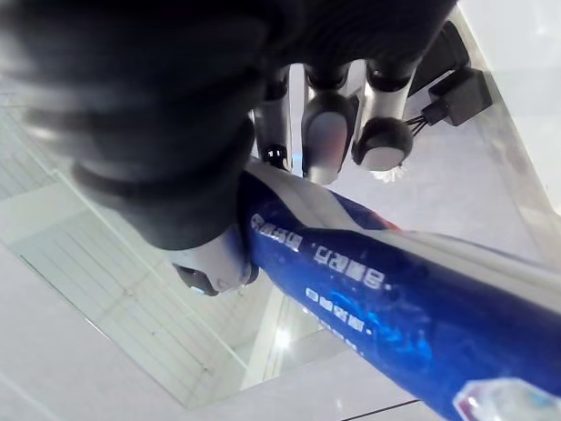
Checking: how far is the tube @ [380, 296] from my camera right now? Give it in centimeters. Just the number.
6.3
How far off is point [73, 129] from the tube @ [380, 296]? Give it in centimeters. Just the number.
7.3
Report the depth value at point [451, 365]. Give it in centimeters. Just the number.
5.5
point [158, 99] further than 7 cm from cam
No
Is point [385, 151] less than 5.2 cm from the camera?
No
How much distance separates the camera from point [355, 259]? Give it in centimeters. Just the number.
7.0
